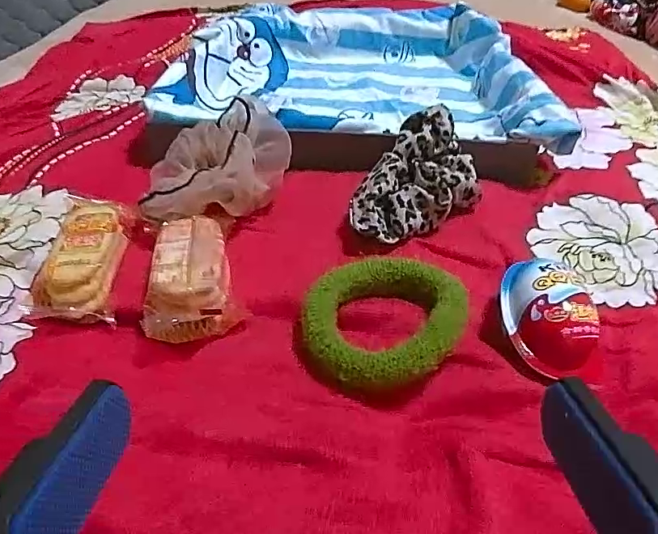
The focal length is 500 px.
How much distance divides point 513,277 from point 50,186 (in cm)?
33.4

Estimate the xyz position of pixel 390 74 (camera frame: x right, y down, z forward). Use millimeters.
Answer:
(63, -199, 484)

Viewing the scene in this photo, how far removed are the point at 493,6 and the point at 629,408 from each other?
2.513 ft

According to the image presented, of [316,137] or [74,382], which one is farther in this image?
[316,137]

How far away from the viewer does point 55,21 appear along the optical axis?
2.543 ft

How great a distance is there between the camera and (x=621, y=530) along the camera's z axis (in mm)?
69

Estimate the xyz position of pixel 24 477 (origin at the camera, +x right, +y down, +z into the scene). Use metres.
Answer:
(-0.054, 0.038, 0.071)

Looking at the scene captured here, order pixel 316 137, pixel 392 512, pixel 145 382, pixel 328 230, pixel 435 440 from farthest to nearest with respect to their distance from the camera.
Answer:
pixel 316 137 → pixel 328 230 → pixel 145 382 → pixel 435 440 → pixel 392 512

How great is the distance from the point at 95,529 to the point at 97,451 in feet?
0.33

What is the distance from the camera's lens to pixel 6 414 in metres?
0.20

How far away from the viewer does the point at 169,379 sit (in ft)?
0.73

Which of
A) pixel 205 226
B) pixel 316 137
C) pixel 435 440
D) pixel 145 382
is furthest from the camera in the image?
pixel 316 137

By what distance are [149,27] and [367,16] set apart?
331mm

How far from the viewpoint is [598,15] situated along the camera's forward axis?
2.388 ft

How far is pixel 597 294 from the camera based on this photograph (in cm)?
25.9

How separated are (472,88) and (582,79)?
0.14 meters

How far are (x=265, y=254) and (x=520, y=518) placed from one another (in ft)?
0.64

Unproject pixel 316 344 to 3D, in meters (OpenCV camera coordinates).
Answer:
(-0.005, 0.033, 0.212)

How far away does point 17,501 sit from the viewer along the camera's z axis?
0.07m

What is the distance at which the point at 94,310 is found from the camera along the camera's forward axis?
0.809ft

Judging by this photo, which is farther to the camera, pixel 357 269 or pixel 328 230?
pixel 328 230

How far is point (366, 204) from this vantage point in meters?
0.28

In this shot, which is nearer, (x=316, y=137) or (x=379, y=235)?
(x=379, y=235)
